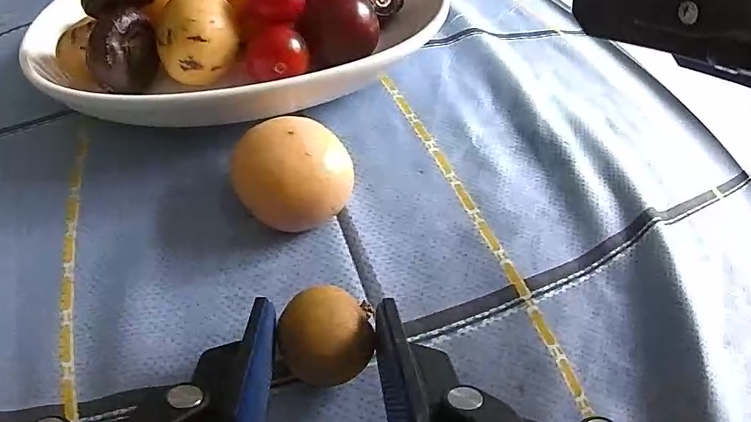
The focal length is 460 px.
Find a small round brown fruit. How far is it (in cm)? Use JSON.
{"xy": [324, 336], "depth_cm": 11.5}
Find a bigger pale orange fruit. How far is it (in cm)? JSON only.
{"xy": [291, 172], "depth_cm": 14.9}
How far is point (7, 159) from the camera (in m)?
0.194
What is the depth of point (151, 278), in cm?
15.2
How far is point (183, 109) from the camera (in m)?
0.165
